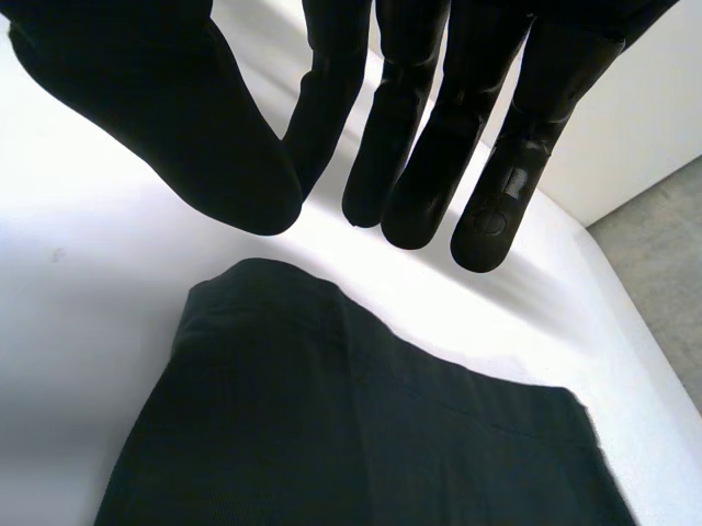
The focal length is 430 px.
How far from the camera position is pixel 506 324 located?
1.154 feet

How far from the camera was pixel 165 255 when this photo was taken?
0.655 feet

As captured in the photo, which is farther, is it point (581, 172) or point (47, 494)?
point (581, 172)

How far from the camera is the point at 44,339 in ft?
0.494

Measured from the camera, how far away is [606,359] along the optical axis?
462mm

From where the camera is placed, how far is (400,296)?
29.1 cm

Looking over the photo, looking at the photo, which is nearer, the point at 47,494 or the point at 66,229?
the point at 47,494

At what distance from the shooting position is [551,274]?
0.500 m

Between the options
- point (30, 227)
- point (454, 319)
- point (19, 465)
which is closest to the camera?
point (19, 465)

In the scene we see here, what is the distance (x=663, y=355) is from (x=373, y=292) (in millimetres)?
611

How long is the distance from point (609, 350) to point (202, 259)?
47.2cm

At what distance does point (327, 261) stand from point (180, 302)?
99 millimetres

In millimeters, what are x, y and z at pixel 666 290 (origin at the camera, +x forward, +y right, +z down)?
(709, 529, 52)

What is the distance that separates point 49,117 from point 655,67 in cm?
75.2

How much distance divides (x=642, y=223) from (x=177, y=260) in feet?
2.814

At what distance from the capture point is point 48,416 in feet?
0.456

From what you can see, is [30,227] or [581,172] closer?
[30,227]

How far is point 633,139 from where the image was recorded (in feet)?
2.327

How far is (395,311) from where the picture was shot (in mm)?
279

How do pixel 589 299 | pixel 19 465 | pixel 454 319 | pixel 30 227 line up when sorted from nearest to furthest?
pixel 19 465, pixel 30 227, pixel 454 319, pixel 589 299

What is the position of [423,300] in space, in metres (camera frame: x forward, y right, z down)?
(0.303, 0.054, 0.029)

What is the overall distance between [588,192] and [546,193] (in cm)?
8.1

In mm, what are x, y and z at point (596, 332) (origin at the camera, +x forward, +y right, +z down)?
(493, 286, 84)
